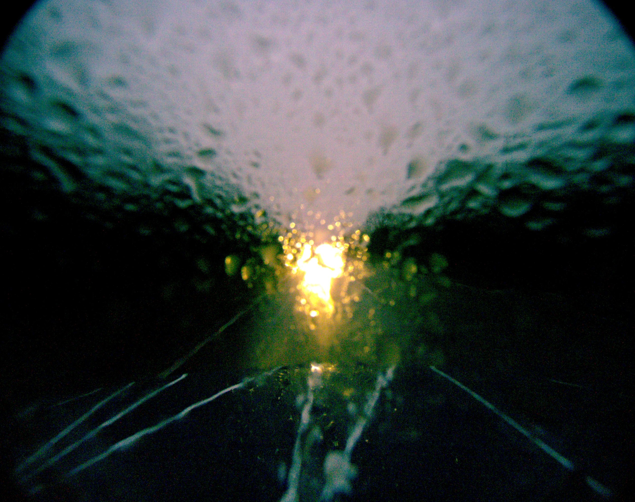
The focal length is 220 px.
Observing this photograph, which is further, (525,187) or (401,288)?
(525,187)

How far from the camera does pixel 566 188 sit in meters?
10.4

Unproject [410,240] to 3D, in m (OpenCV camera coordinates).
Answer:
(10.61, -1.48, 25.81)

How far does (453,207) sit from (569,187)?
29.5 feet

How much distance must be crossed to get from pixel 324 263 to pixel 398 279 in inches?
581

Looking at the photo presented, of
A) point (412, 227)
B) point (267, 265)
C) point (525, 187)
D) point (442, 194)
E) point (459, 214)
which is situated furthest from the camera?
point (267, 265)

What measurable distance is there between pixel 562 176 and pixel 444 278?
6.79 meters

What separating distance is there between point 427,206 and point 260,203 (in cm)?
3040

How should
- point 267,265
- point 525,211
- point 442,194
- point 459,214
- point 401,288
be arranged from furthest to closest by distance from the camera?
1. point 267,265
2. point 442,194
3. point 459,214
4. point 525,211
5. point 401,288

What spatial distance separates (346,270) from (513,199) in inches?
450

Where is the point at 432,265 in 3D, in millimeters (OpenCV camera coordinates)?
(9266, 995, 18219)

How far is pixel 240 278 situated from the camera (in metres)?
14.3

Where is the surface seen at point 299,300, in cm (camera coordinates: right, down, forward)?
(-67, 162, 763)

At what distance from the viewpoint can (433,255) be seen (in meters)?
20.2

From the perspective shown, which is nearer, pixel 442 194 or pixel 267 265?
pixel 442 194

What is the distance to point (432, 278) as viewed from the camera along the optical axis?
11.8 meters

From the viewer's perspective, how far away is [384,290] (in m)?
8.91

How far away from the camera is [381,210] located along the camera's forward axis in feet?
152

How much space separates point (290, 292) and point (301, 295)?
0.84 metres

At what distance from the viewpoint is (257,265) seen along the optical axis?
80.8ft

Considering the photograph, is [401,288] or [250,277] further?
[250,277]

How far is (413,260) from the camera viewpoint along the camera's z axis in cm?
2250

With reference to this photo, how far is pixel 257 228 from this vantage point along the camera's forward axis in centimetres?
2720
